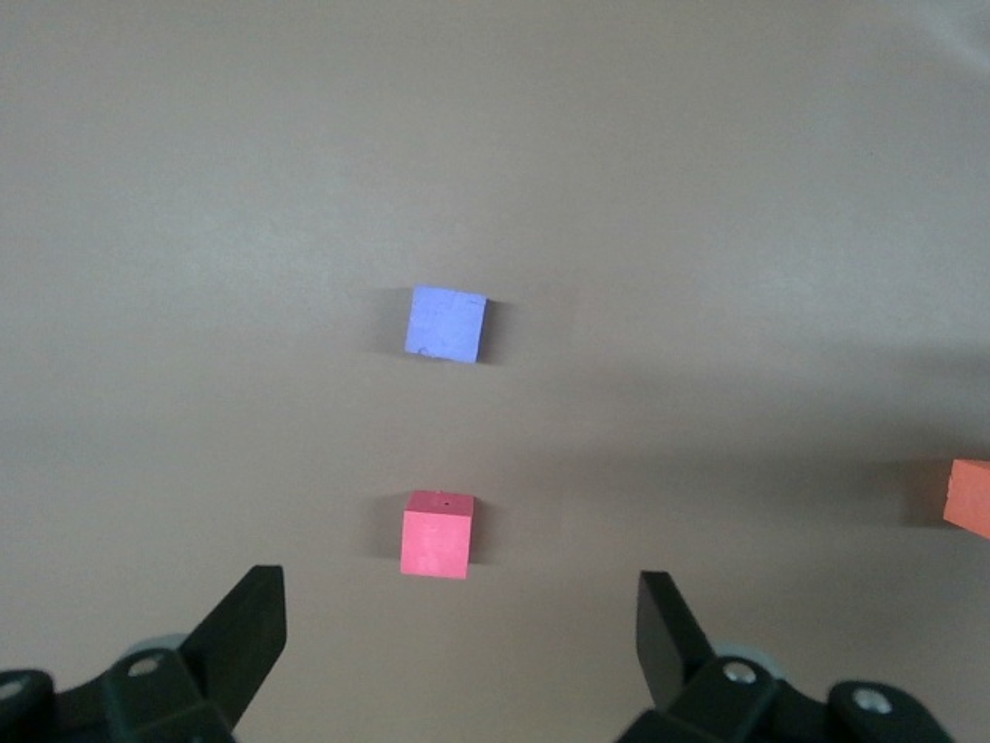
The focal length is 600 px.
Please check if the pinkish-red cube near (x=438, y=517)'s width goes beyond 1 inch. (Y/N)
Y
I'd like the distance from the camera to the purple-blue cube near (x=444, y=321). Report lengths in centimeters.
Roughly 51.1 centimeters from the viewpoint.
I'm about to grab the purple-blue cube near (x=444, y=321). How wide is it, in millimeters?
60 millimeters
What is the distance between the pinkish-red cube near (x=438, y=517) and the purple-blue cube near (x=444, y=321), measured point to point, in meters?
I'd say 0.173 meters.
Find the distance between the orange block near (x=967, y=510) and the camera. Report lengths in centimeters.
I'd say 56.9 centimeters.
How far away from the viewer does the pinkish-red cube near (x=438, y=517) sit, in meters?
The depth is 0.530 meters.
